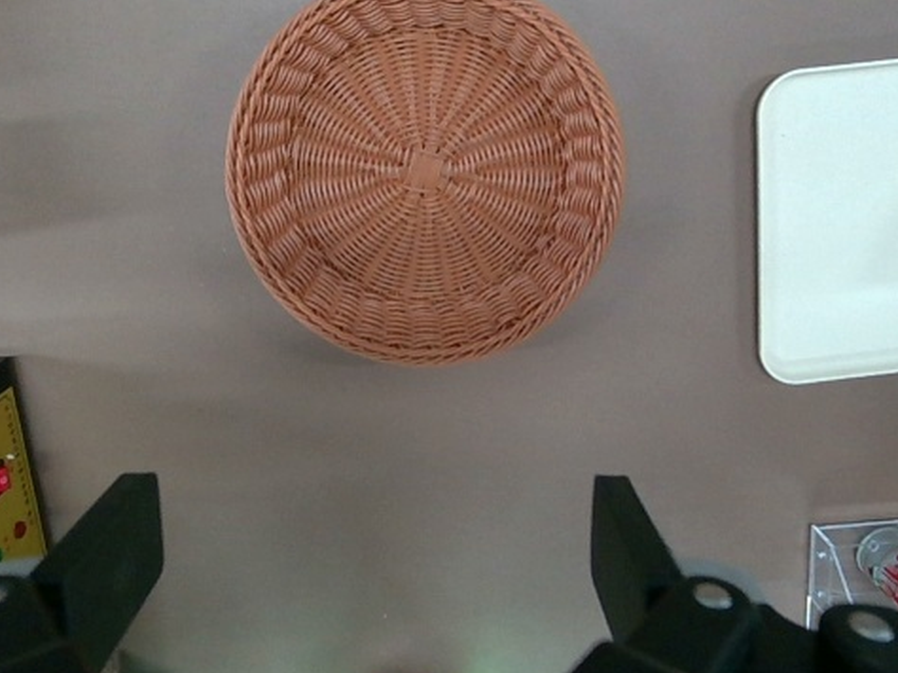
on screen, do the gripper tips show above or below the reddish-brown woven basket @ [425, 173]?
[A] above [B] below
B
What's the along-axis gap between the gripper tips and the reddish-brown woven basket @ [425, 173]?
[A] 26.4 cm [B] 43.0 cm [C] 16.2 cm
B
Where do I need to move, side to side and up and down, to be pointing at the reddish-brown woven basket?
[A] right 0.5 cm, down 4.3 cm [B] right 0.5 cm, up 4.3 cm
B
